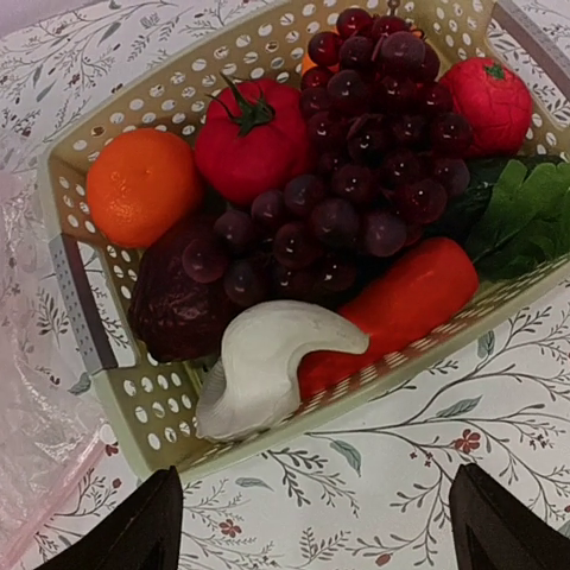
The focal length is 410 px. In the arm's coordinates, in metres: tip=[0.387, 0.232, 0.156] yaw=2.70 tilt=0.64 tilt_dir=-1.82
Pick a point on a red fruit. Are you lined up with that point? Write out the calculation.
Red fruit: at (492, 97)
Where the gripper would land if lowered vertically: (348, 414)
Offset right in the picture ≈ 0.088 m
Offset up in the picture ≈ 0.162 m
Picture right, in the arm's axes = (cos(yaw), sin(yaw)) = (cos(2.70), sin(2.70)) = (-0.904, 0.427)
Picture up, in the arm's axes = (-sin(yaw), cos(yaw)) = (-0.427, -0.904)
Move = offset right * picture right + offset up * picture up = 0.088 * (-0.904, 0.427) + 0.162 * (-0.427, -0.904) = (-0.149, -0.109) m
Goal = tip + move = (0.387, 0.232) + (-0.149, -0.109) = (0.238, 0.123) m
Length of the move = sqrt((-0.149)^2 + (-0.109)^2) = 0.185 m
Lined up (within 0.02 m)? 0.185 >= 0.02, so no
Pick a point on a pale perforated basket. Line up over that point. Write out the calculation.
Pale perforated basket: at (151, 418)
Where the gripper would land if lowered vertically: (348, 414)
Offset right in the picture ≈ -0.094 m
Offset up in the picture ≈ 0.003 m
Picture right, in the arm's axes = (cos(yaw), sin(yaw)) = (cos(2.70), sin(2.70)) = (-0.904, 0.427)
Picture up, in the arm's axes = (-sin(yaw), cos(yaw)) = (-0.427, -0.904)
Move = offset right * picture right + offset up * picture up = -0.094 * (-0.904, 0.427) + 0.003 * (-0.427, -0.904) = (0.084, -0.043) m
Goal = tip + move = (0.387, 0.232) + (0.084, -0.043) = (0.471, 0.189) m
Length of the move = sqrt(0.084^2 + (-0.043)^2) = 0.094 m
Lined up before the move (within 0.02 m)? 0.094 >= 0.02, so no
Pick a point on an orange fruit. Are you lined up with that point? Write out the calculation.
Orange fruit: at (144, 181)
Where the gripper would land if lowered vertically: (348, 414)
Offset right in the picture ≈ -0.101 m
Offset up in the picture ≈ 0.128 m
Picture right, in the arm's axes = (cos(yaw), sin(yaw)) = (cos(2.70), sin(2.70)) = (-0.904, 0.427)
Picture up, in the arm's axes = (-sin(yaw), cos(yaw)) = (-0.427, -0.904)
Move = offset right * picture right + offset up * picture up = -0.101 * (-0.904, 0.427) + 0.128 * (-0.427, -0.904) = (0.037, -0.159) m
Goal = tip + move = (0.387, 0.232) + (0.037, -0.159) = (0.424, 0.073) m
Length of the move = sqrt(0.037^2 + (-0.159)^2) = 0.163 m
Lined up (within 0.02 m)? 0.163 >= 0.02, so no
